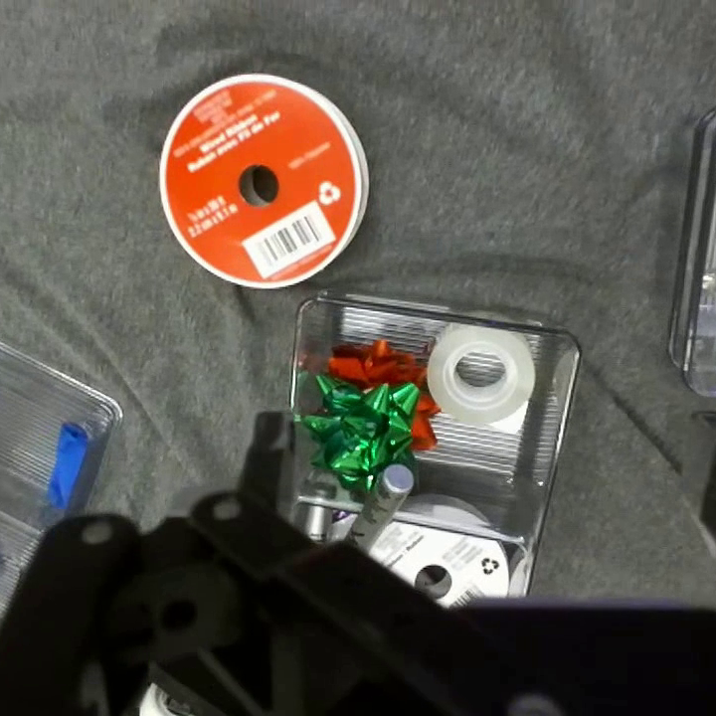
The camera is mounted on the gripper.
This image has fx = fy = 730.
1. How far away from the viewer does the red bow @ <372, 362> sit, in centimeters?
Approx. 37.6 centimeters.
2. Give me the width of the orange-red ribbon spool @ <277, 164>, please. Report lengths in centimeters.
Approx. 10.4 centimeters.
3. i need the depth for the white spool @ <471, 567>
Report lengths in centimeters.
Approx. 38.0 centimeters.
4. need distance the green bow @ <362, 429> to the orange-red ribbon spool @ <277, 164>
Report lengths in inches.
Approx. 5.3 inches.
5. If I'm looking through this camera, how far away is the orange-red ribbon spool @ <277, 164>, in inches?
Approx. 13.7 inches.
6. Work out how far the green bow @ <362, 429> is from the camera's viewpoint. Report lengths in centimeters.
Approx. 35.8 centimeters.
